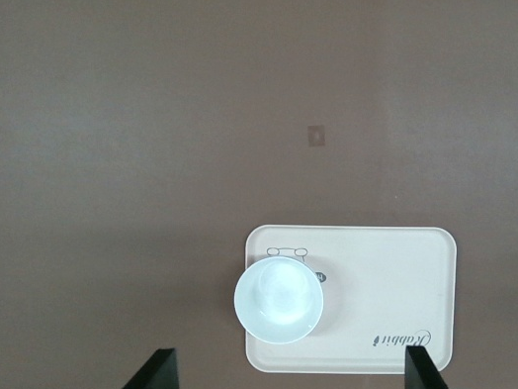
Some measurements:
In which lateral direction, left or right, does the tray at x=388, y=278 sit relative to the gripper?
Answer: right
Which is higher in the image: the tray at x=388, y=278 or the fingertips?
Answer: the tray at x=388, y=278
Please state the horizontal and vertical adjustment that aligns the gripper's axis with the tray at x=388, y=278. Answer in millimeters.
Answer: 113 millimeters to the right and 75 millimeters down
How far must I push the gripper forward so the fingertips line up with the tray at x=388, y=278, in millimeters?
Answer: roughly 394 millimeters
